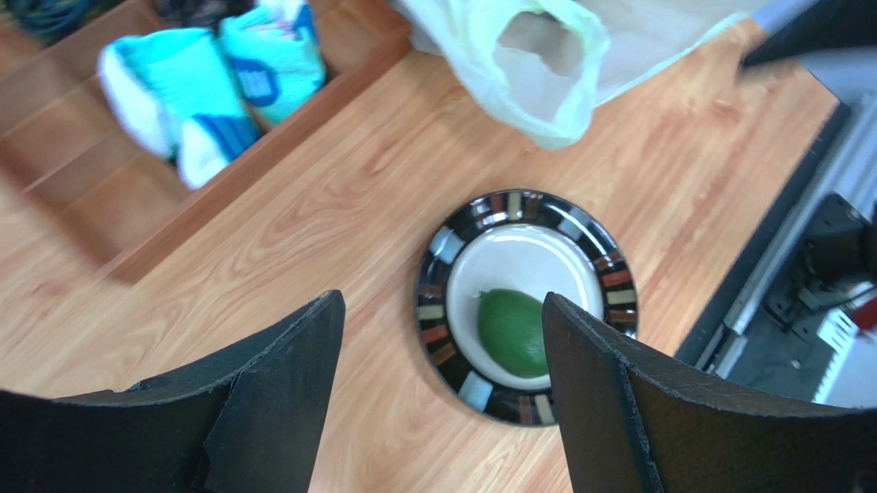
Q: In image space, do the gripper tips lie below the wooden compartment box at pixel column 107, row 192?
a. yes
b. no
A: a
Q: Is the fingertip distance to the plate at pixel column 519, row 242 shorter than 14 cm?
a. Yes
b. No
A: b
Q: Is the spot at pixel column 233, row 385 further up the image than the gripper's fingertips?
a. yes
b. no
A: b
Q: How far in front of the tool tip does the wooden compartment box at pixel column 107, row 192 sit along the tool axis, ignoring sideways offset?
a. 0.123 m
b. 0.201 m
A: b
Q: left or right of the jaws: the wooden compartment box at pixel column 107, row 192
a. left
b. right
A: a
